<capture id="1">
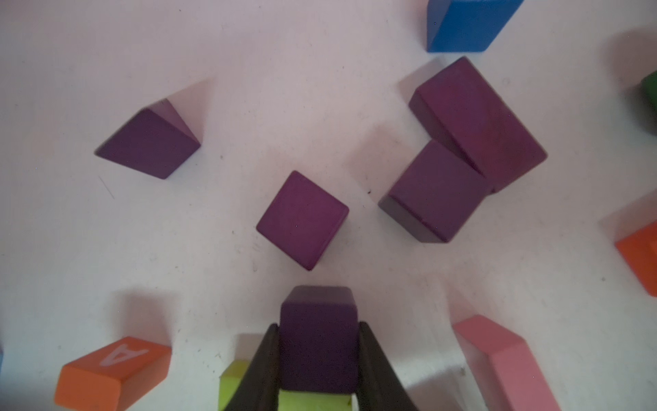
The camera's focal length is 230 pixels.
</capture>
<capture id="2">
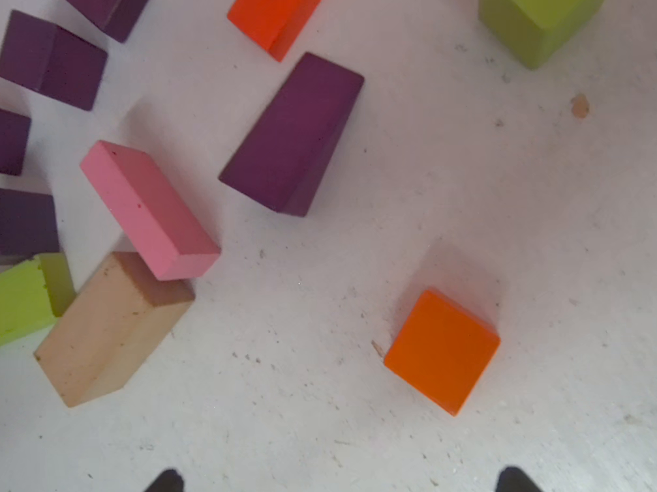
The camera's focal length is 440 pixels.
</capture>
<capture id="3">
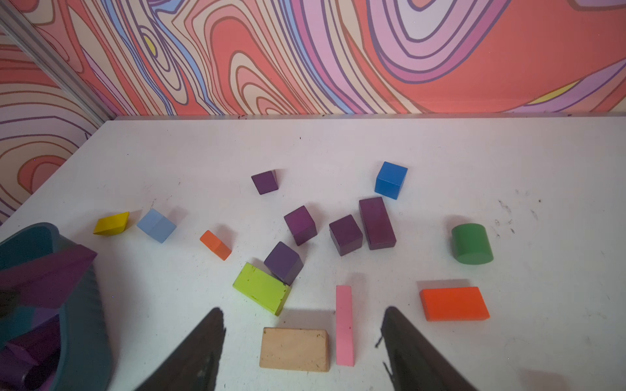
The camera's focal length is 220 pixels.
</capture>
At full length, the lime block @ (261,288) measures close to 2.5 inches.
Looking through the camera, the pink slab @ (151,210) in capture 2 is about 7.0 inches away.
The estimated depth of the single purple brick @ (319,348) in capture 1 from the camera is 3.5 inches.
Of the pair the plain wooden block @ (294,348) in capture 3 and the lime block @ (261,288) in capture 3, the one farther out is the lime block.
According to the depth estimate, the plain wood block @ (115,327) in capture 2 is 7.1 inches from the camera.
